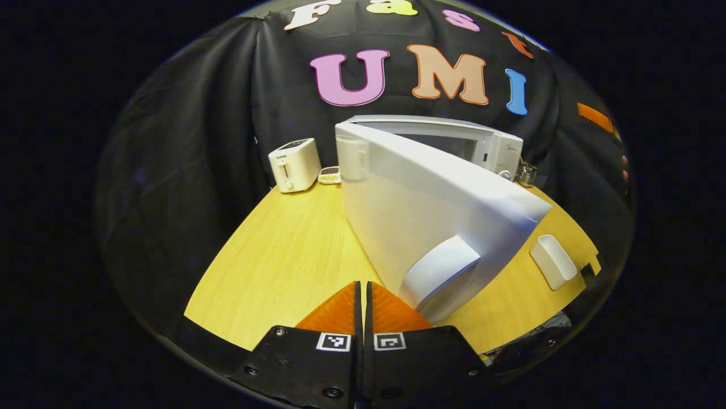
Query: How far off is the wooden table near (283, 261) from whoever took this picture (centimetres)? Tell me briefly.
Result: From the viewpoint of this photo, the wooden table near (283, 261) is 32.2 cm away.
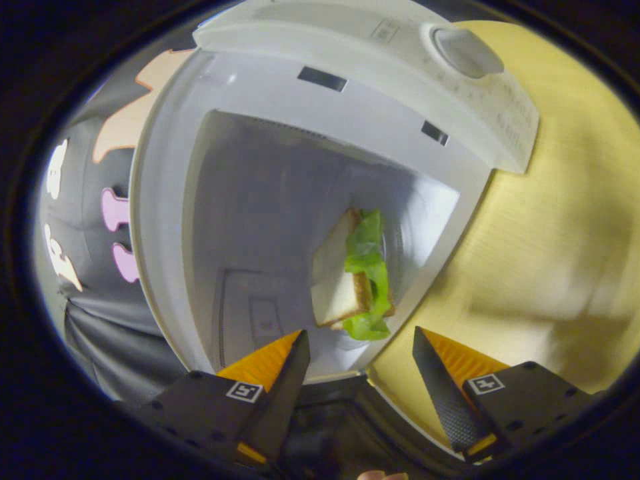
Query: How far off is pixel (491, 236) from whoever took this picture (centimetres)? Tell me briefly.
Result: From the viewpoint of this photo, pixel (491, 236) is 14.4 cm away.
